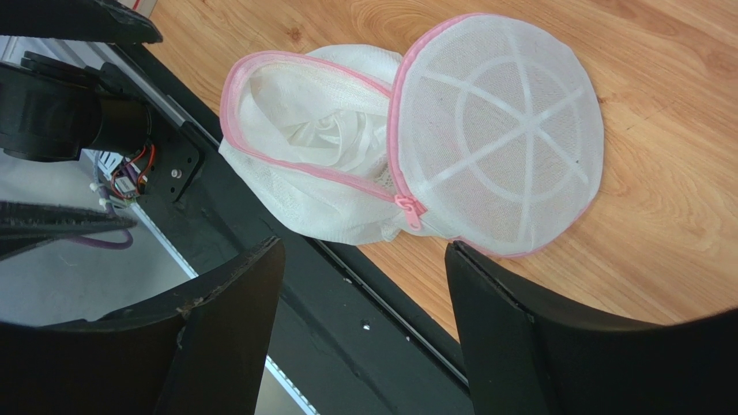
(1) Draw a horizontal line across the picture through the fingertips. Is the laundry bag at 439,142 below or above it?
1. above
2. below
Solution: 1
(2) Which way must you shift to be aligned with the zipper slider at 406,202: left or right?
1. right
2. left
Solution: 1
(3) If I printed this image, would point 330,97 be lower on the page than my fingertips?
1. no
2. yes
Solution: 1
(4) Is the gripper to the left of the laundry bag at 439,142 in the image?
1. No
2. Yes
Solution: 2
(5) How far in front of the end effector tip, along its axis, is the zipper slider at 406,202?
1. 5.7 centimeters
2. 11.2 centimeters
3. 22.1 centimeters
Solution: 1
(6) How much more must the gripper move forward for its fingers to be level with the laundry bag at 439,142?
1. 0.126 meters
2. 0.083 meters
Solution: 2
